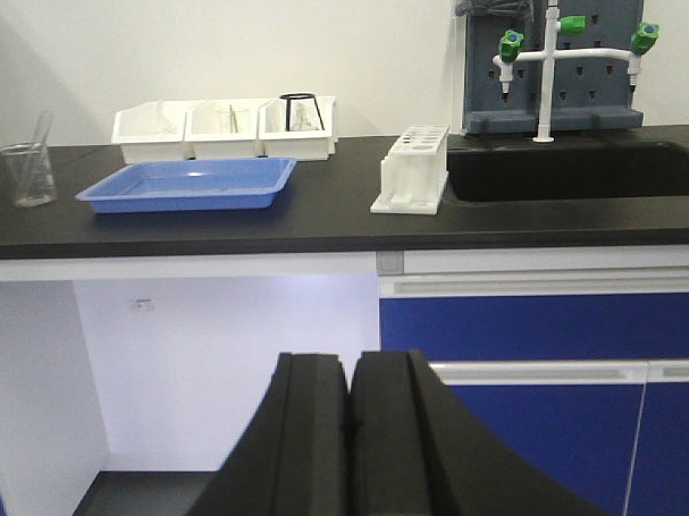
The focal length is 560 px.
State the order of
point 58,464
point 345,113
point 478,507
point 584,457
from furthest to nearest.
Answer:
point 345,113
point 58,464
point 584,457
point 478,507

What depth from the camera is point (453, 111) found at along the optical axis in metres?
1.375

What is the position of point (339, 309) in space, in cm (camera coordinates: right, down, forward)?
(-1.0, 10.9, 119.9)

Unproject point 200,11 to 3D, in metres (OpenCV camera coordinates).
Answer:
(-0.344, -0.589, 1.340)

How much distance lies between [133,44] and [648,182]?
122.6 cm

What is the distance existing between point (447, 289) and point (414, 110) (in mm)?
723

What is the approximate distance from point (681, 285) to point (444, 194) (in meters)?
0.351

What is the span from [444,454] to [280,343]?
1.185 meters

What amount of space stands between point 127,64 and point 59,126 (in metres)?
0.256

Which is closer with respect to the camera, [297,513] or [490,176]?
[297,513]

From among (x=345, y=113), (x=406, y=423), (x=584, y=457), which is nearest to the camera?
(x=406, y=423)

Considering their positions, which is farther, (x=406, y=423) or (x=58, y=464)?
(x=58, y=464)

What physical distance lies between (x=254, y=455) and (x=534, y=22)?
4.497 feet

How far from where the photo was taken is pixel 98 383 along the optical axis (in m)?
1.305

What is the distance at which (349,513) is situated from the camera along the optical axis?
75mm

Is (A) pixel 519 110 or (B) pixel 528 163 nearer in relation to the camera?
(B) pixel 528 163

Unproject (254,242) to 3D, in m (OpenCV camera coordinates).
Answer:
(-0.121, -0.021, 0.759)

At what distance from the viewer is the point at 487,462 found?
7.9 centimetres

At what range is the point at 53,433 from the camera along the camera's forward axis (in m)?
1.143

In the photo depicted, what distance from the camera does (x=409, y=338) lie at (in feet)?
2.696

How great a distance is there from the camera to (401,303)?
0.801 meters

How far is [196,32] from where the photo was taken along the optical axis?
1.357m

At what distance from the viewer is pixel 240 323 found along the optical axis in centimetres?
122.6
